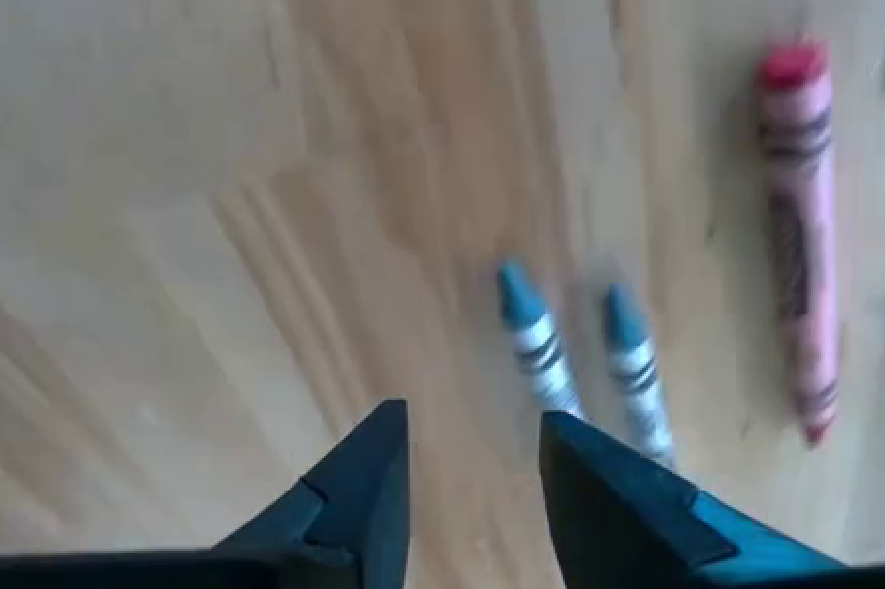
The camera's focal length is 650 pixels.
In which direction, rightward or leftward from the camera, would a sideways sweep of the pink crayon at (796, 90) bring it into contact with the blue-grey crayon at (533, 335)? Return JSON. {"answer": "leftward"}
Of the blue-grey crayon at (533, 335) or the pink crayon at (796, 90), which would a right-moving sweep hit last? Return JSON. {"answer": "the pink crayon"}
